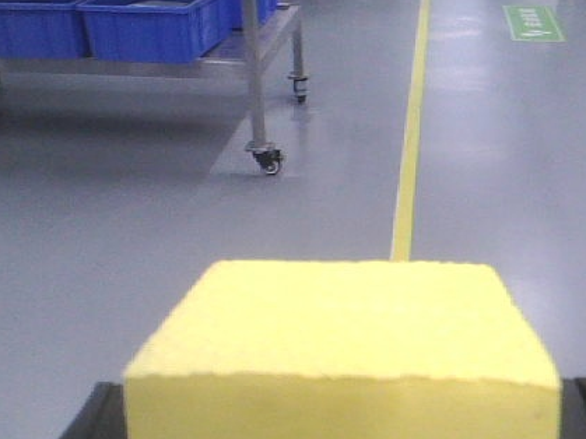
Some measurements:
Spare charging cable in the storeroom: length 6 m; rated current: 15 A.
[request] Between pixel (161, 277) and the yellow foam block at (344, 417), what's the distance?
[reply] 1.82 m
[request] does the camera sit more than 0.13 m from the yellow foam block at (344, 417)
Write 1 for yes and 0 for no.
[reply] 0
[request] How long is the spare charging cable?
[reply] 6 m
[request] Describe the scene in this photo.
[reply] A large pale yellow block fills the bottom of the view, close to the camera. Behind it is a smooth grey floor with a yellow line running along it, and at the upper left a metal rack on casters holds blue plastic bins.
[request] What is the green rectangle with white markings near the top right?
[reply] It is a sign or sticker on the floor.
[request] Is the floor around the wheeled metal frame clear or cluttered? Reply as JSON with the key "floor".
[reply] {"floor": "clear"}
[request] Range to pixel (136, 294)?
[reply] 1.79 m
